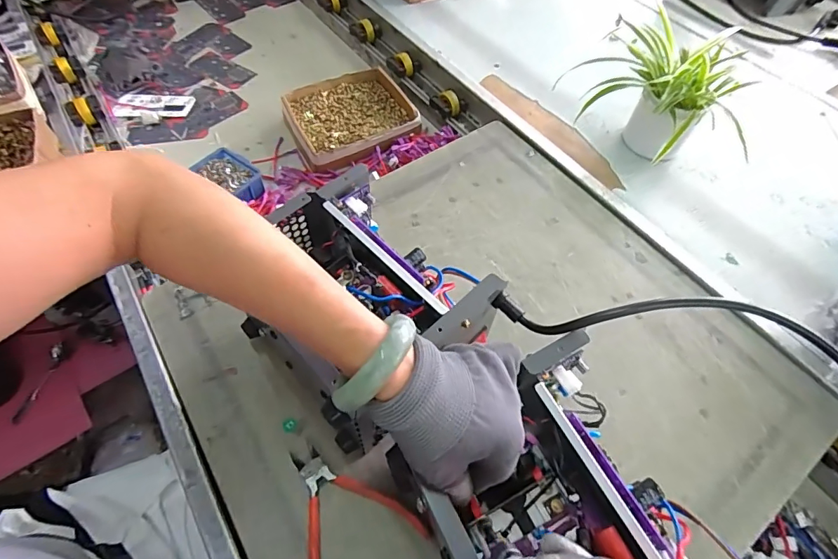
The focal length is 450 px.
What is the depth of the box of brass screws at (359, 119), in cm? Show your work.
Opposite edges: (292, 140), (406, 95)
Real size: about 22.7 cm
Apparent size = sqrt((406 - 292)^2 + (140 - 95)^2) = 123 px
Distance = focal length * real size / apparent size = 450 * 22.7 / 123 = 83.0 cm
